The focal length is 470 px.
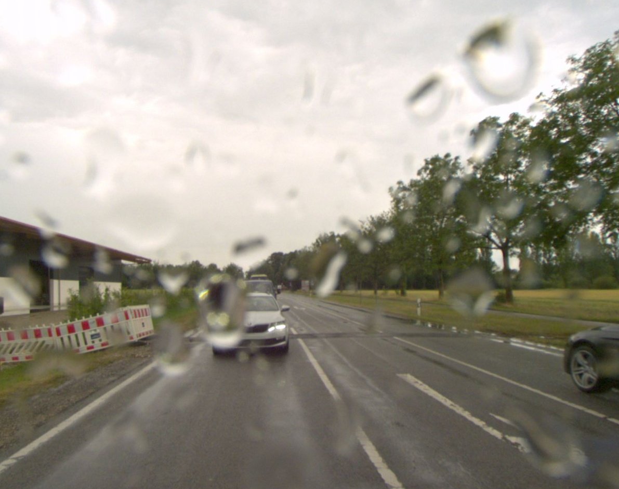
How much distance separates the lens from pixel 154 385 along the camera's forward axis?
7.85 m

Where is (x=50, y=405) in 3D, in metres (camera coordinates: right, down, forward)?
(-4.05, 2.50, 6.82)

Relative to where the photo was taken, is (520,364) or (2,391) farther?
(520,364)

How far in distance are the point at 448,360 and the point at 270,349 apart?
3852mm

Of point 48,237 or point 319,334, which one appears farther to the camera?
point 48,237

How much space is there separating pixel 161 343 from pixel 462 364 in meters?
8.57

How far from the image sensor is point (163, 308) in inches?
1374

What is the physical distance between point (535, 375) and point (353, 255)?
209 ft

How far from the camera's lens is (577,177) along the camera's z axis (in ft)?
81.4

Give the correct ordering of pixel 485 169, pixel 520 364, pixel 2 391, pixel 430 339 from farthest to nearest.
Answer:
pixel 485 169, pixel 430 339, pixel 520 364, pixel 2 391

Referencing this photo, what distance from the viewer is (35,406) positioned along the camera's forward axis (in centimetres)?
677

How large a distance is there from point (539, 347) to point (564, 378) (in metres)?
4.88

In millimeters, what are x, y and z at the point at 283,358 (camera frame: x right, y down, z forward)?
(-630, 2620, 10526)

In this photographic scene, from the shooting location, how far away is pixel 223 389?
24.3 feet

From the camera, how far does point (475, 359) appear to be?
10524 millimetres

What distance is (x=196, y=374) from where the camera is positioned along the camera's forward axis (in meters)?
8.75

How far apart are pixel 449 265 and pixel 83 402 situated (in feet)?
146

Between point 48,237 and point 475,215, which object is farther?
point 48,237

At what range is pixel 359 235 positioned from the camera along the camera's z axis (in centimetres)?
7572

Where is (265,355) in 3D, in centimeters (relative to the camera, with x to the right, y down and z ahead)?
(-106, 263, 1081)

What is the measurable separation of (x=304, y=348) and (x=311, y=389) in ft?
15.9

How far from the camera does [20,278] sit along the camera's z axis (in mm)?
44480

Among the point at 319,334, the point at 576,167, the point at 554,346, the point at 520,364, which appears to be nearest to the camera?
the point at 520,364
